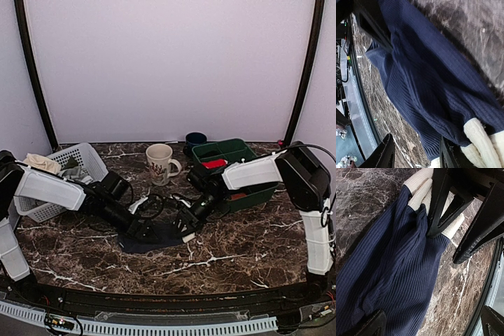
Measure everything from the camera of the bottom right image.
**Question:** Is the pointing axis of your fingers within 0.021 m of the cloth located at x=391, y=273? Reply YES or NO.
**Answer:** NO

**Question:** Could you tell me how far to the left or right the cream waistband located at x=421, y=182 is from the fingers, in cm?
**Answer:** About 1.2 cm to the left, I think.

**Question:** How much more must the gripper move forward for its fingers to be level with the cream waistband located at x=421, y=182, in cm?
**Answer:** 5.6 cm ahead.

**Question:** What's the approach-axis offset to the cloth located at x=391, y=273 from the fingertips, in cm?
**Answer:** About 0.9 cm, forward only.

